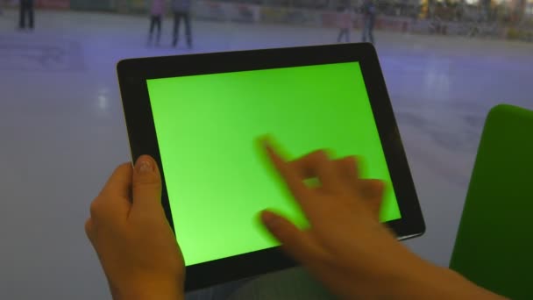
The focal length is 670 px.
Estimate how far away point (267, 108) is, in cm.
62.3
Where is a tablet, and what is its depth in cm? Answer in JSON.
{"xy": [230, 157], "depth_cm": 60.1}
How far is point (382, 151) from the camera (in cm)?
66.2
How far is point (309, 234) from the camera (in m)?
0.448
